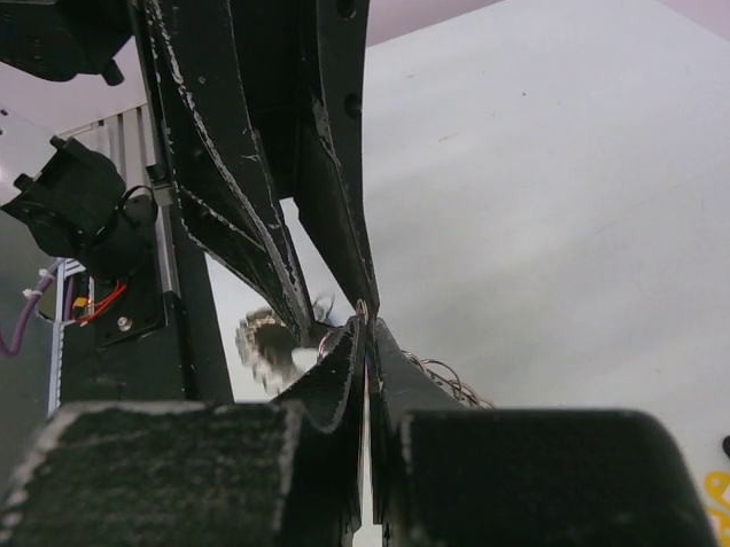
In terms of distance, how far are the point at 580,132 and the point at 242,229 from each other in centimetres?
47.1

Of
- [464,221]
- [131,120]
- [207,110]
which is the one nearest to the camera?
[207,110]

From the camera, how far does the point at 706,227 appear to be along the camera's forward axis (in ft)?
1.37

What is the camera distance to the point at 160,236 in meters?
0.52

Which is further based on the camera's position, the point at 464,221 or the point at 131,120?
the point at 131,120

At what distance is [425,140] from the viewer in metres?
0.54

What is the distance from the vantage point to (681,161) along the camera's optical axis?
46.5 centimetres

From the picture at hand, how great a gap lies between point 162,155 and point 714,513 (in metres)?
0.39

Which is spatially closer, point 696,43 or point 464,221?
point 464,221

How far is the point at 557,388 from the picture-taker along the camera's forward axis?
1.172ft

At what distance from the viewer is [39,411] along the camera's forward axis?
41.8 cm

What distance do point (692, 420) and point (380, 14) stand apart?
657 mm

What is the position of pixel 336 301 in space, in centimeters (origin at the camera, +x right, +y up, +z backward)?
(-2.7, -2.7, -43.5)

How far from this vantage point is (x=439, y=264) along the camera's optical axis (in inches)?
17.37

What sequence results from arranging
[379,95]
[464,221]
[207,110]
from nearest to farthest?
1. [207,110]
2. [464,221]
3. [379,95]

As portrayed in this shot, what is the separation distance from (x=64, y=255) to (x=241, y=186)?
1.164 feet

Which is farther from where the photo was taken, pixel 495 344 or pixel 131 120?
pixel 131 120

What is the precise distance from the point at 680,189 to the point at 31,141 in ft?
1.96

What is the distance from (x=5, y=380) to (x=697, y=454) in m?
0.61

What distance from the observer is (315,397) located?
0.08m

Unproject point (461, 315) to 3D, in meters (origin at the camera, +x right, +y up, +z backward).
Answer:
(0.088, -0.039, -0.407)

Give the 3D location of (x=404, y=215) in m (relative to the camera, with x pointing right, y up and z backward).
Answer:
(0.043, 0.063, -0.483)

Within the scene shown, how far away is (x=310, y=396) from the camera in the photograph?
83mm
